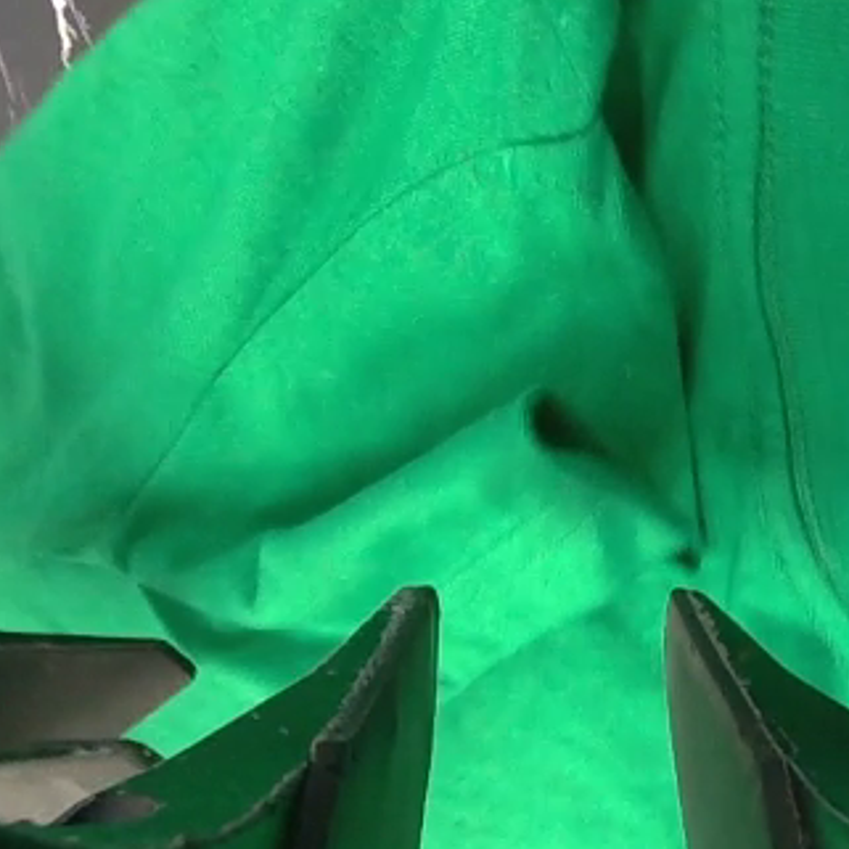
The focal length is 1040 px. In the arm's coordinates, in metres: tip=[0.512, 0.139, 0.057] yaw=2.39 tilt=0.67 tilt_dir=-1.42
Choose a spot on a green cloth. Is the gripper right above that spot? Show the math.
Green cloth: at (440, 249)
Where the gripper would land: (651, 513)
Error right in the image ~ -0.039 m
Error up in the image ~ 0.040 m
Image right, in the arm's axes = (cos(yaw), sin(yaw)) = (cos(2.39), sin(2.39)) = (-0.731, 0.683)
Image up, in the arm's axes = (-sin(yaw), cos(yaw)) = (-0.683, -0.731)
Move = error right * image right + error up * image up = -0.039 * (-0.731, 0.683) + 0.040 * (-0.683, -0.731) = (0.001, -0.056) m
New position = tip + move = (0.512, 0.139) + (0.001, -0.056) = (0.513, 0.083) m
Distance to move = sqrt(0.001**2 + (-0.056)**2) = 0.056 m
Lined up (within 0.02 m)? 0.056 >= 0.02, so no
